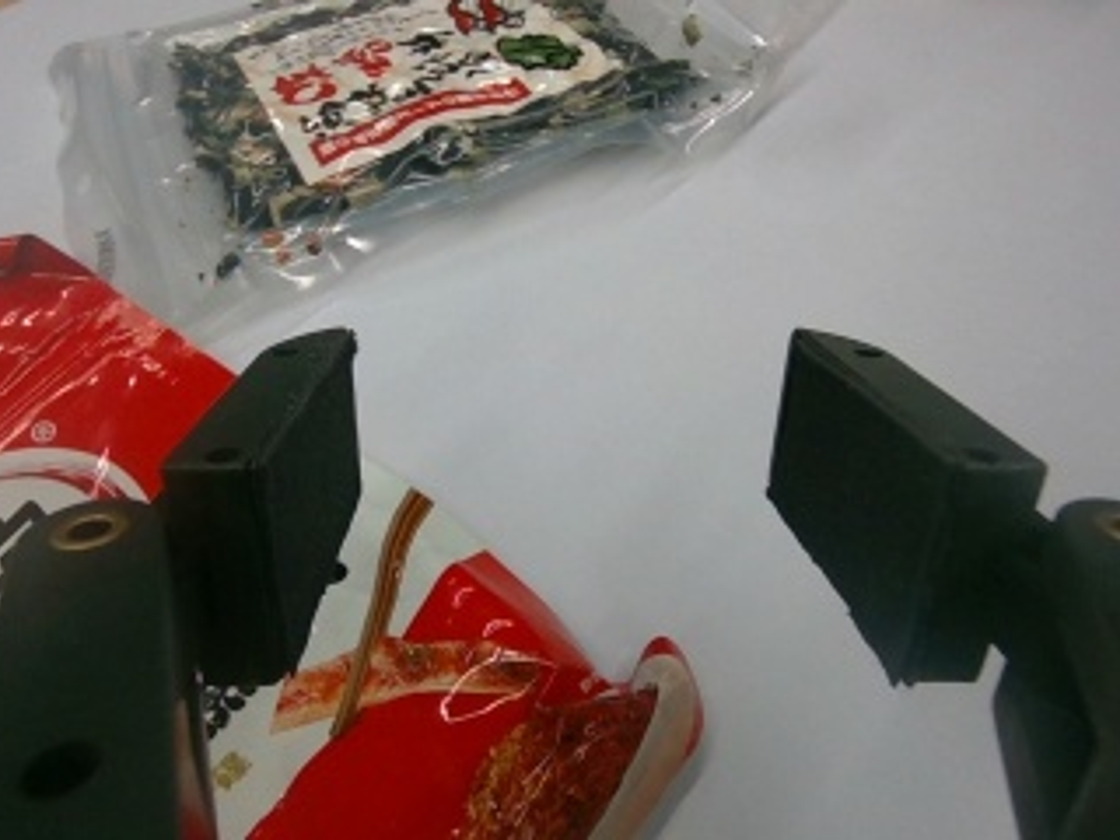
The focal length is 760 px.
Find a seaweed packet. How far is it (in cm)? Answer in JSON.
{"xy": [281, 124], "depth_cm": 26.1}
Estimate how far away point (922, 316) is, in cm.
21.3
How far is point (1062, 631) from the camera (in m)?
0.065
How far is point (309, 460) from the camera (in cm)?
8.9
